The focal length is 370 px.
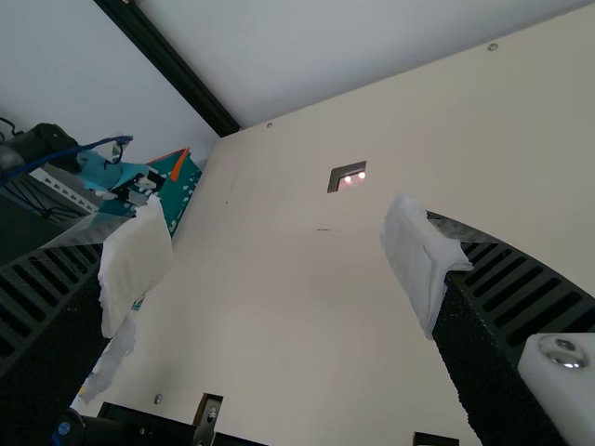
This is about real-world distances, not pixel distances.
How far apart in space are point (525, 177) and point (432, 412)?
0.276m

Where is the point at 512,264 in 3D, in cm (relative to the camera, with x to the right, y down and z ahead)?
(4.9, 0.9, 8.3)

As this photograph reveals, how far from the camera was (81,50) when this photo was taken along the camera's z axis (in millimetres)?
819

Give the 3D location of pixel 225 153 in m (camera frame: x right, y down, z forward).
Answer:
(-0.166, -0.157, 0.829)

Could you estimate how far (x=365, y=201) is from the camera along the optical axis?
0.526 metres

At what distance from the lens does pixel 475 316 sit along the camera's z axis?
0.075 metres

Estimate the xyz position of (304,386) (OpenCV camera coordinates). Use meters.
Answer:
(0.007, 0.190, 0.423)

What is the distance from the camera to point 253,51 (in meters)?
0.726

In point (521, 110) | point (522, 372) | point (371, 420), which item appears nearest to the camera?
point (522, 372)

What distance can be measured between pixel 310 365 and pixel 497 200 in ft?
0.959

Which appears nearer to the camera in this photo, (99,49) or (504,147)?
(504,147)

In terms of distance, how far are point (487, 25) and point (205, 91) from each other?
1.841ft

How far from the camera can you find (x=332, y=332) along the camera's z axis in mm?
442

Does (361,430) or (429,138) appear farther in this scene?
(429,138)

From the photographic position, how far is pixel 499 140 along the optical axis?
459 millimetres

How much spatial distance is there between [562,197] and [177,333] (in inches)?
21.98

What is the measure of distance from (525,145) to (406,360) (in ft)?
0.959

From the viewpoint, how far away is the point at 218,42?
28.63 inches

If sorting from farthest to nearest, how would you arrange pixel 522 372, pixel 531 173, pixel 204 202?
pixel 204 202 > pixel 531 173 > pixel 522 372

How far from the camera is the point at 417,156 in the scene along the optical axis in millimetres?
518

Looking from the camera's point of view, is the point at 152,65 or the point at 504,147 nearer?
the point at 504,147

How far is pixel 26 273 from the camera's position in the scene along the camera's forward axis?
78 millimetres

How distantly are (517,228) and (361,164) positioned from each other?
0.247m
